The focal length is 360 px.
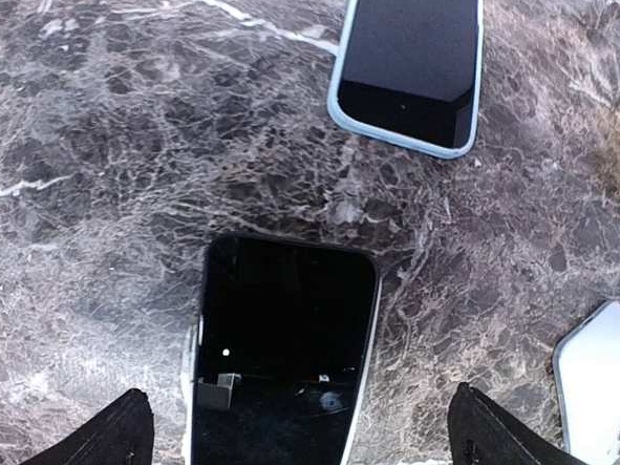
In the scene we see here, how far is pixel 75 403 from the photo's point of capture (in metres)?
0.14

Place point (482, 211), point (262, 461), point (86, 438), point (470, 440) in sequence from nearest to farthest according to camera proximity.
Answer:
point (86, 438)
point (470, 440)
point (262, 461)
point (482, 211)

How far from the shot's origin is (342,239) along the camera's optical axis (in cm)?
16.4

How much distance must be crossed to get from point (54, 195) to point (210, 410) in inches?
5.18

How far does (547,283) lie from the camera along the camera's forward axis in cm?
17.7

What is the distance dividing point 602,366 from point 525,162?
14.8cm

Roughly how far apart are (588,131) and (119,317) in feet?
0.99

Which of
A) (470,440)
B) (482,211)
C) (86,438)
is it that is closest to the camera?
(86,438)

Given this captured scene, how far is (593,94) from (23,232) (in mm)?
368

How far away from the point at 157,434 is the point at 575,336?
24.2cm

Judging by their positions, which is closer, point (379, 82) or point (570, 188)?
point (379, 82)

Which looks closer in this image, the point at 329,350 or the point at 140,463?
the point at 140,463

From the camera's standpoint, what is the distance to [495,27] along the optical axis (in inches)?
7.15

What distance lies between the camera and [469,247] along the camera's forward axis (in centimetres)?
17.2

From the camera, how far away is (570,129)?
0.18 meters

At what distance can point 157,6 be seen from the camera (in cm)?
15.8

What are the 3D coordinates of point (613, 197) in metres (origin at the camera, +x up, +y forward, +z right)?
(0.024, 0.188, 0.211)

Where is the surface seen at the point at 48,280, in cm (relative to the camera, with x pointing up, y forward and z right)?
(-2.4, 14.7, -13.1)

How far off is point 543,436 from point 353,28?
0.879 feet

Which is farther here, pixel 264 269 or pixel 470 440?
pixel 264 269

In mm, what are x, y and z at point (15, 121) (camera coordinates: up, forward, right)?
(62, 146, -163)

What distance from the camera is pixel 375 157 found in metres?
0.17

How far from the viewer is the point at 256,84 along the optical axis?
163mm
